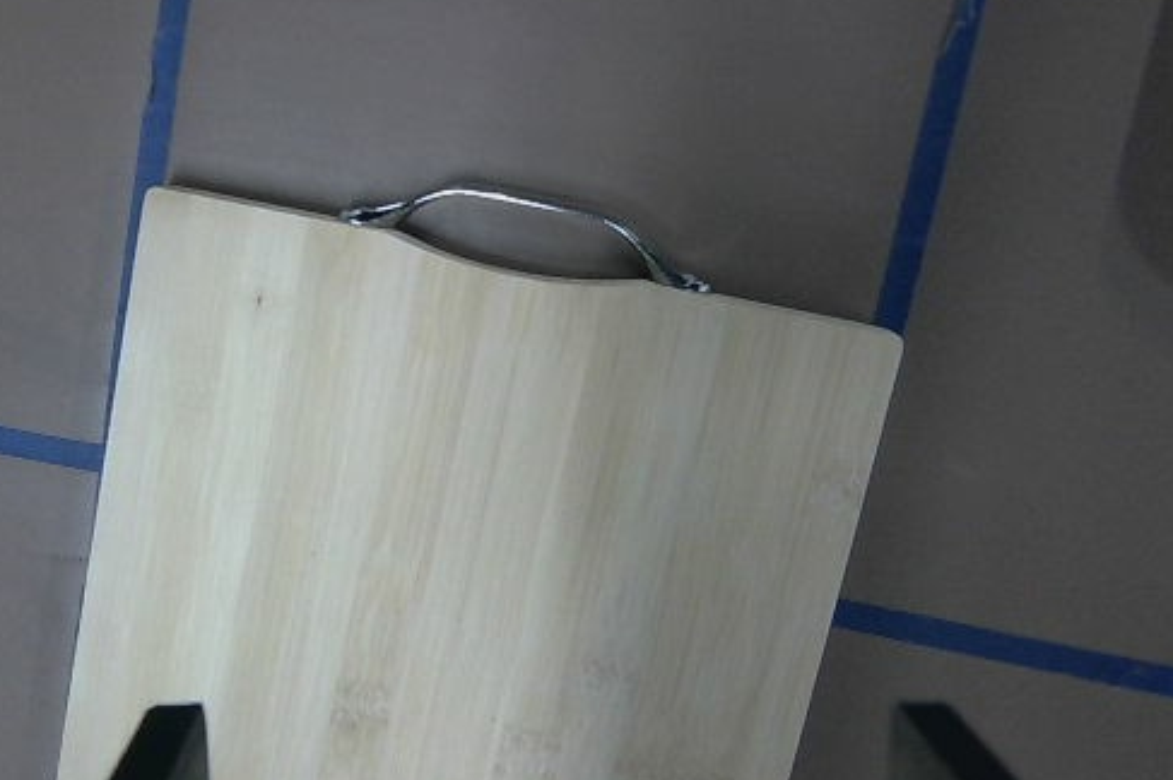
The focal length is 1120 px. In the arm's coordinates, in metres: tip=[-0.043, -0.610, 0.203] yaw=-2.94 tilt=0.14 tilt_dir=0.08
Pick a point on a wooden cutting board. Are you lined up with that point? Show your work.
Wooden cutting board: pixel (480, 545)
Going straight down, the gripper lands at: (583, 456)
Gap right in the image: about -0.033 m
Gap up in the image: about -0.030 m
Image right, in the arm's axes = (cos(yaw), sin(yaw)) = (cos(-2.94), sin(-2.94)) = (-0.980, -0.200)
Image up, in the arm's axes = (-sin(yaw), cos(yaw)) = (0.200, -0.980)
Move = gap right * image right + gap up * image up = -0.033 * (-0.980, -0.200) + (-0.030) * (0.200, -0.980) = (0.026, 0.036) m
Target = tip + move = (-0.043, -0.610) + (0.026, 0.036) = (-0.017, -0.574) m
Distance to move = sqrt(0.026^2 + 0.036^2) = 0.044 m
Lined up (within 0.02 m)? 0.044 >= 0.02, so no
